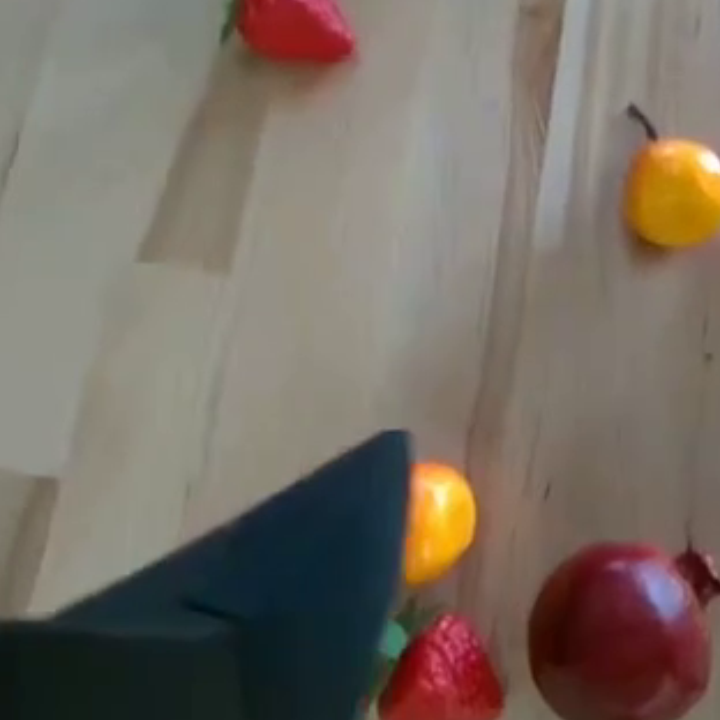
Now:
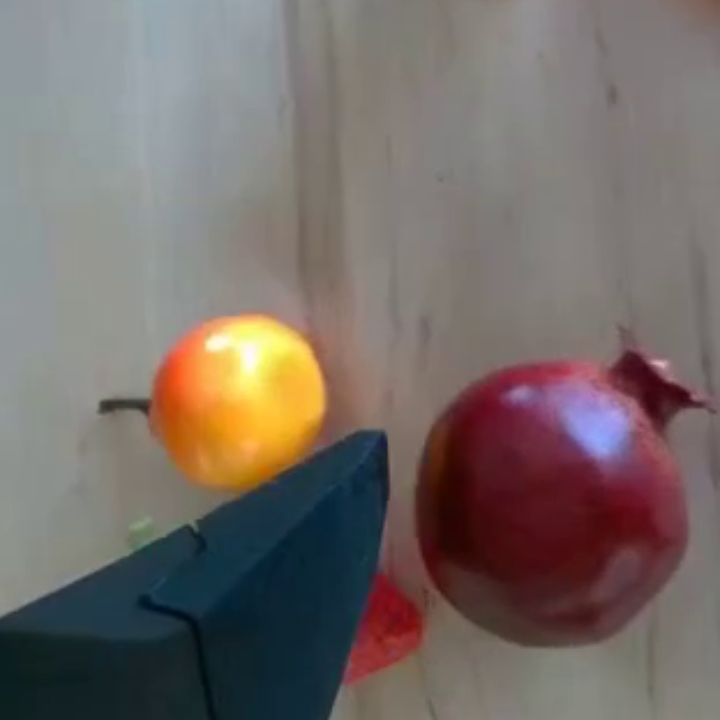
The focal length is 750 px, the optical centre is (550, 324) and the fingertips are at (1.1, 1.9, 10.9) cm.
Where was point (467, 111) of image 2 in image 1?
[606, 350]
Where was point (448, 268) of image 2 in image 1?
[572, 453]
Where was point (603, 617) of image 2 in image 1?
out of view
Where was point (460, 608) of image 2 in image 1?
[548, 701]
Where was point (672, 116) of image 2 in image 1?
out of view
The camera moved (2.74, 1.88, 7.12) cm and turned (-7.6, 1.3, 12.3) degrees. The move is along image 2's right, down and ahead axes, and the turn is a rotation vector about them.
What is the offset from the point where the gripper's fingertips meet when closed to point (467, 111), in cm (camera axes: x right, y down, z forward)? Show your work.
Same point in image 1: (606, 350)
Lens distortion: small
Without the rotation = (606, 350) rotated by (7.6, -1.3, -12.3) degrees = (583, 240)
Disparity in y = 240 - 111 = 129 px
Pixels from centre = 240 - 324 = -84 px
Depth = (focal length * move down - pixels from centre * move ahead) / disparity = (750 * 1.88 - (-84) * 7.12) / 129 = (1410 - (-598.08)) / 129 = 2008.08 / 129 = 15.6 cm
Right of the camera = (x - centre x) * depth / focal length = (467 - 550) * 15.6 / 750 = -1.7 cm
Down from the camera = (y - centre y) * depth / focal length = (111 - 324) * 15.6 / 750 = -4.4 cm
From the fingertips = (right, down, depth) - fingertips = (-1.7, -4.4, 15.6) - (1.1, 1.9, 10.9) = (-2.8, -6.3, 4.7) cm
Between the fingers? no
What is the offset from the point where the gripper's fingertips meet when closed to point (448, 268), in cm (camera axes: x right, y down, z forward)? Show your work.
Same point in image 1: (572, 453)
Lens distortion: small
Without the rotation = (572, 453) rotated by (7.6, -1.3, -12.3) degrees = (571, 347)
Disparity in x = 571 - 448 = 123 px
Pixels from centre = 571 - 550 = 21 px
Depth = (focal length * move right - pixels from centre * move ahead) / disparity = (750 * 2.74 - 21 * 7.12) / 123 = (2055 - 149.52) / 123 = 1905.48 / 123 = 15.5 cm
Right of the camera = (x - centre x) * depth / focal length = (448 - 550) * 15.5 / 750 = -2.1 cm
Down from the camera = (y - centre y) * depth / focal length = (268 - 324) * 15.5 / 750 = -1.2 cm
From the fingertips = (right, down, depth) - fingertips = (-2.1, -1.2, 15.5) - (1.1, 1.9, 10.9) = (-3.2, -3.1, 4.6) cm
Between the fingers? no
